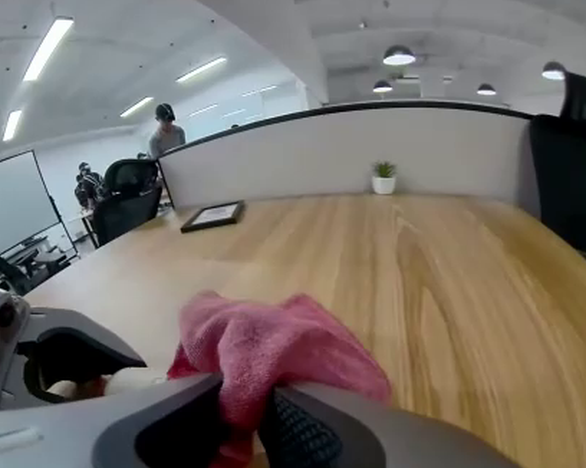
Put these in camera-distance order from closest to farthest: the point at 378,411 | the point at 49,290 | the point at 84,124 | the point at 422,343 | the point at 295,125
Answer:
the point at 378,411
the point at 422,343
the point at 49,290
the point at 295,125
the point at 84,124

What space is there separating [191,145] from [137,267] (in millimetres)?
589

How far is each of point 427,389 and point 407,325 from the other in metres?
0.07

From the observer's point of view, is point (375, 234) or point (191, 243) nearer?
point (375, 234)

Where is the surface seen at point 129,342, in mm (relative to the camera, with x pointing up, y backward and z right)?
(-122, -183, -185)

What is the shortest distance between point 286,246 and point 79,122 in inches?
271.02

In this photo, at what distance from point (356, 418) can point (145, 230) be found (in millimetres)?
783

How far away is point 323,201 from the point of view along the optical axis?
62.4 centimetres

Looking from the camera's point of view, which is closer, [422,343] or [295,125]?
[422,343]

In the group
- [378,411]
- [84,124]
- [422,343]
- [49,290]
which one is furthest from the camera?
[84,124]

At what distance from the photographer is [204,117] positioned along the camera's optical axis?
5.21 metres

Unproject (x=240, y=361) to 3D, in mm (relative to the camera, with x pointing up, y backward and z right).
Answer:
(-57, -84, -22)

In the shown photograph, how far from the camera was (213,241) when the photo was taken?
0.44 meters

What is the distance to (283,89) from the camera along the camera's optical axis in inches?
189.63

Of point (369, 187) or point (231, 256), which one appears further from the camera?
point (369, 187)

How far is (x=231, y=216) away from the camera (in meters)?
0.56

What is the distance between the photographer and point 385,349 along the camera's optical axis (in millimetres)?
168

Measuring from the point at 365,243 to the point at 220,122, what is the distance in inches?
237.46

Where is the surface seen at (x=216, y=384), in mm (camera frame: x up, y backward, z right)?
(-63, -73, -31)

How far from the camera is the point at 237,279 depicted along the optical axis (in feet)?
0.96

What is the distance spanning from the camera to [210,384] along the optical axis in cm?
7.2

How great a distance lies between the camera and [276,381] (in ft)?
0.26

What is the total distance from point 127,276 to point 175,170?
0.64 metres
